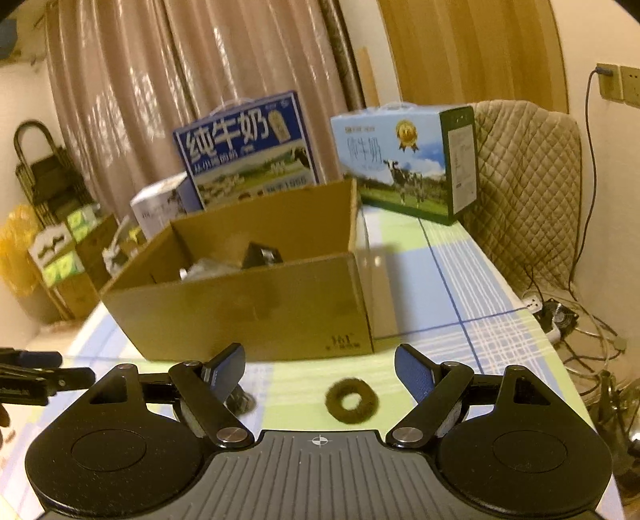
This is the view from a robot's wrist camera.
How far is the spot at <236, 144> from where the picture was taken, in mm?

That's 463 mm.

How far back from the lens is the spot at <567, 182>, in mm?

The camera is 551 mm from the spot at <567, 182>.

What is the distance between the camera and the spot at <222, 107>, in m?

It's about 1.307 m away.

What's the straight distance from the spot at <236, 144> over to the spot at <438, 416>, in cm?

50.7 cm or so.

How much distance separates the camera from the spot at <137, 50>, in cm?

Around 105.1 cm.

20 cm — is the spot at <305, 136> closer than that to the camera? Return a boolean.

false

